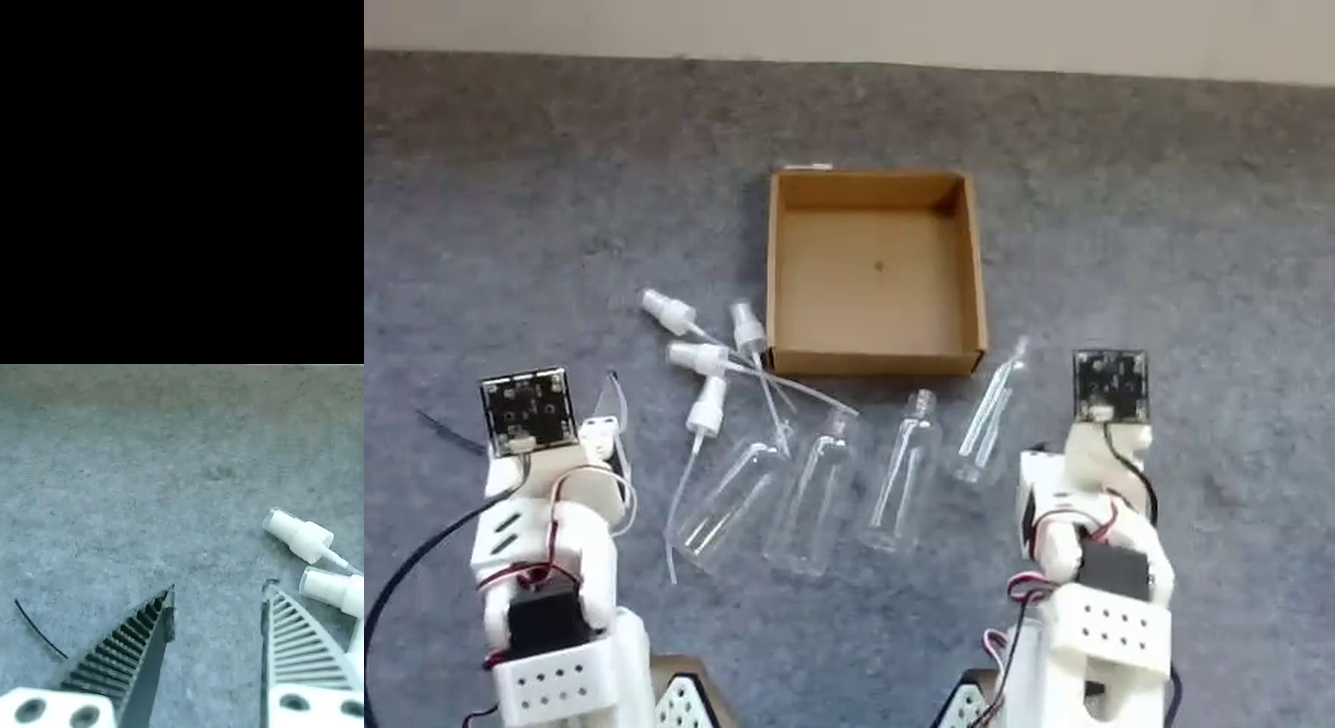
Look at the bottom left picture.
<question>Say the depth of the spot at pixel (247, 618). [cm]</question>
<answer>20.2</answer>
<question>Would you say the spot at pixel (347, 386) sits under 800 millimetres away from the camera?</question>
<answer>Yes.</answer>
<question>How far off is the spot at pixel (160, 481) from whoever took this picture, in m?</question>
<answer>0.285</answer>
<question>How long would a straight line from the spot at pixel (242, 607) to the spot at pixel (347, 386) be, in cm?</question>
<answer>26.7</answer>
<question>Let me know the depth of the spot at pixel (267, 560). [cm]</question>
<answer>22.5</answer>
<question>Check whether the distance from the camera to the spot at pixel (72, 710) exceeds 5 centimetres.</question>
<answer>Yes.</answer>
